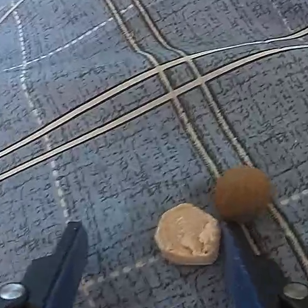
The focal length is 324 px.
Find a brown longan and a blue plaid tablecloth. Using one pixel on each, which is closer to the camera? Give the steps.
Brown longan: pixel (242, 193), depth ~ 12.1 cm
Blue plaid tablecloth: pixel (105, 85), depth ~ 17.2 cm
Comparison: 12.1 < 17.2
Closer: brown longan
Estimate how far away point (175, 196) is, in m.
0.136
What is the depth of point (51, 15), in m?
0.218
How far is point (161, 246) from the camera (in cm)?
11.7
